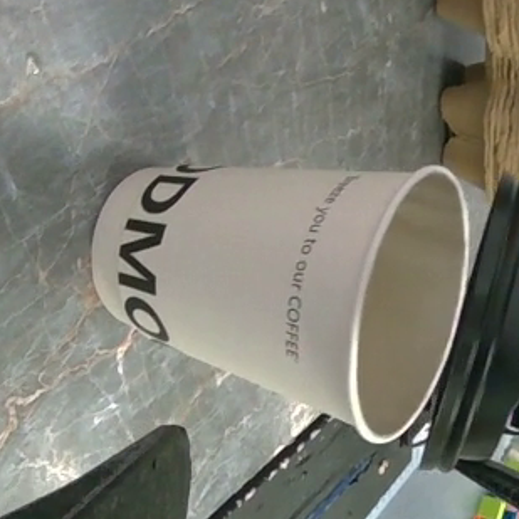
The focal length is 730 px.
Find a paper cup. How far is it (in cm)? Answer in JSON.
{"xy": [284, 269], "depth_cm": 20.5}
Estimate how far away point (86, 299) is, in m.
0.252
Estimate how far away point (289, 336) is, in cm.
20.7
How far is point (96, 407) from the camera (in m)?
0.269
